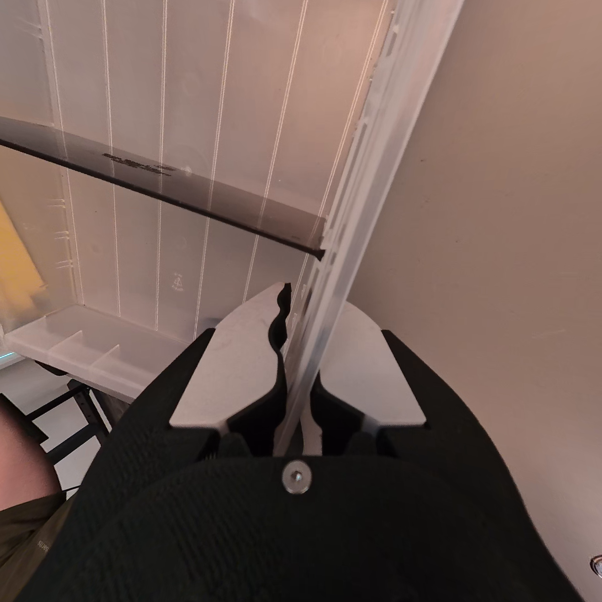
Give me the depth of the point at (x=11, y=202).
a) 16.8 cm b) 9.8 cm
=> a) 16.8 cm
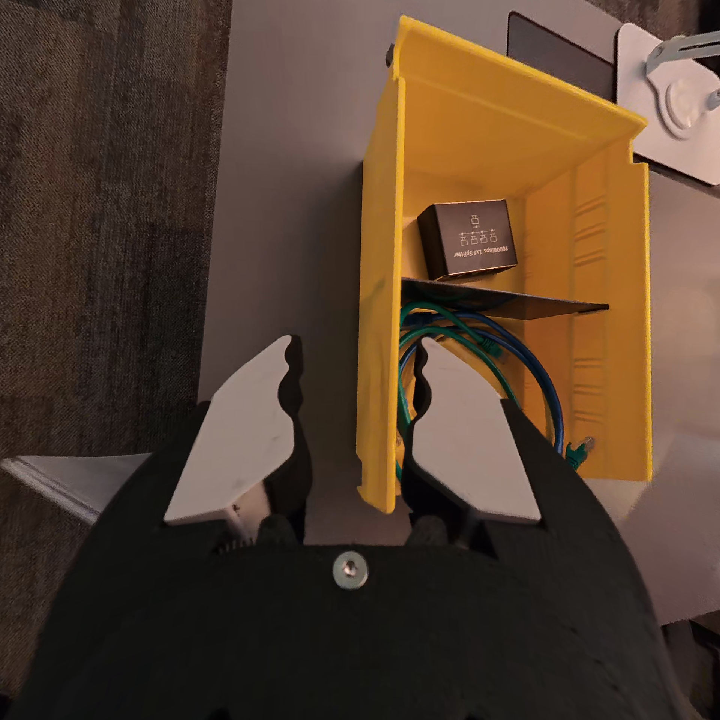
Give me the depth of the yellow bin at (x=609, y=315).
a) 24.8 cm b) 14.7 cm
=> a) 24.8 cm
